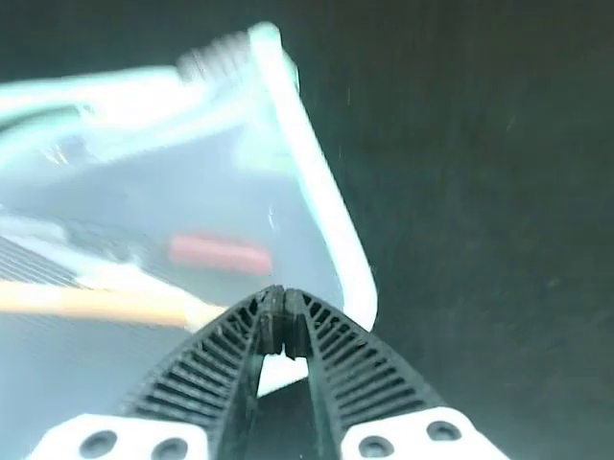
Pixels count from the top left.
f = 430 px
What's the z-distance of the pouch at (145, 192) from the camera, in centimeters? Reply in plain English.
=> In this image, the depth of the pouch at (145, 192) is roughly 19.8 centimeters.
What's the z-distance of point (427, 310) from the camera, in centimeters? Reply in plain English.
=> In this image, the depth of point (427, 310) is roughly 17.9 centimeters.
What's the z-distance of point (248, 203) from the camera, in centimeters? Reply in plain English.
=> In this image, the depth of point (248, 203) is roughly 19.5 centimeters.
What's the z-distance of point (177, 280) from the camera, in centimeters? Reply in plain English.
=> In this image, the depth of point (177, 280) is roughly 18.5 centimeters.
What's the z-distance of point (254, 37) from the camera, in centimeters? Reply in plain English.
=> In this image, the depth of point (254, 37) is roughly 22.6 centimeters.
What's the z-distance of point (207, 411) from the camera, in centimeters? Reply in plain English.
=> In this image, the depth of point (207, 411) is roughly 8.4 centimeters.
